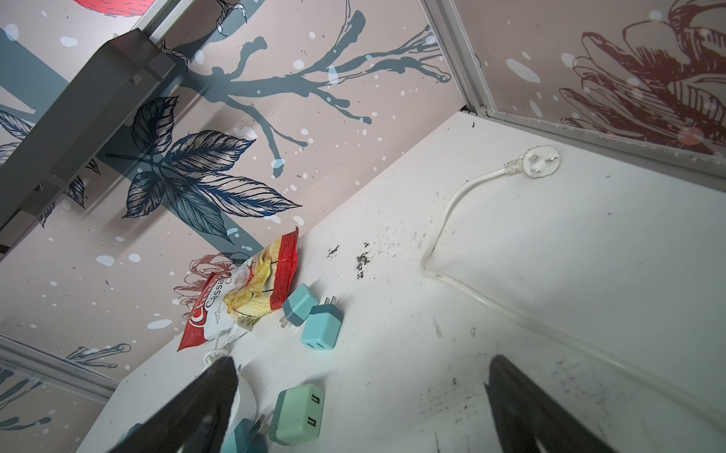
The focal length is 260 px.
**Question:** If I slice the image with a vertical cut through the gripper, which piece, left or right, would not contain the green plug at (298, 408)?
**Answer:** right

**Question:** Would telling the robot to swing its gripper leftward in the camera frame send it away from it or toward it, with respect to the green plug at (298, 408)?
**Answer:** toward it

